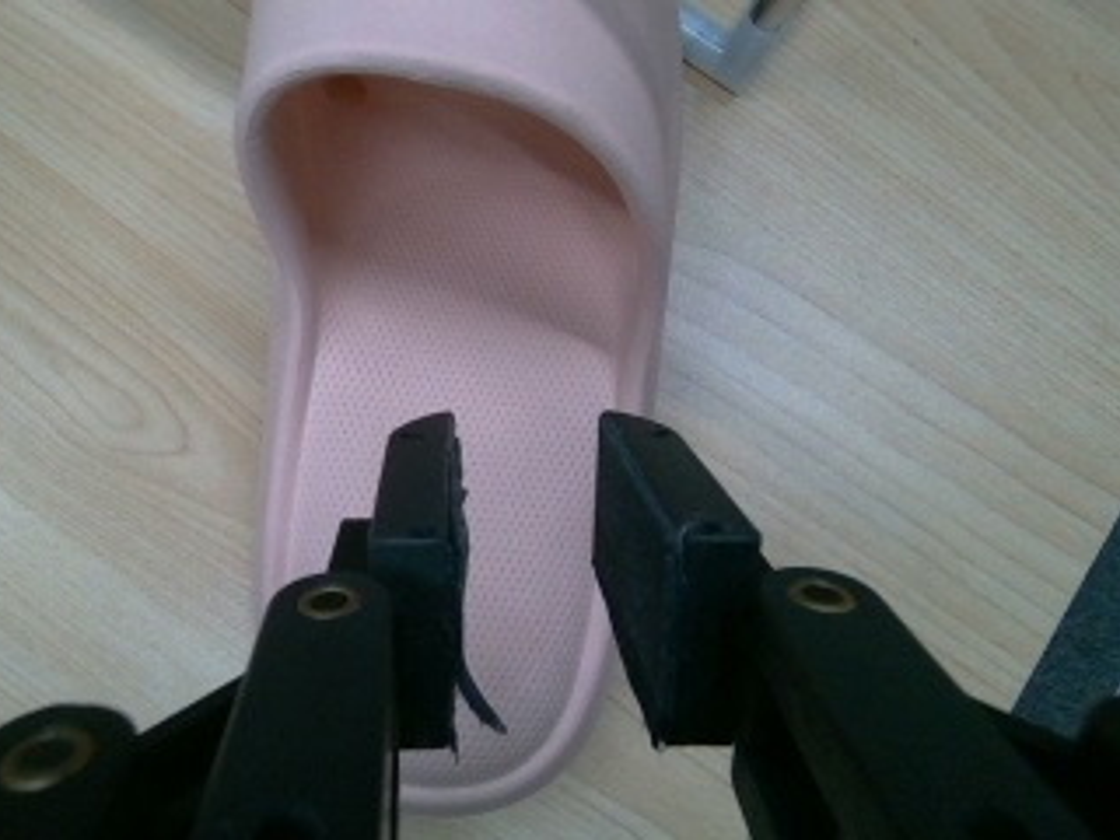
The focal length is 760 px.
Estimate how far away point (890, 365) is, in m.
0.209
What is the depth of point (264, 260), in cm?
20.8
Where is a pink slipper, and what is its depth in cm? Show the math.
Location: (456, 127)
Edges: (271, 406), (645, 406)
Size in the image = 645 − 271 = 374 px
Physical size ≈ 8.4 cm
Distance from the camera = focal length × physical size / size in the image = 760 × 8.4 / 374 = 17.1 cm
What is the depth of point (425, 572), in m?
0.075
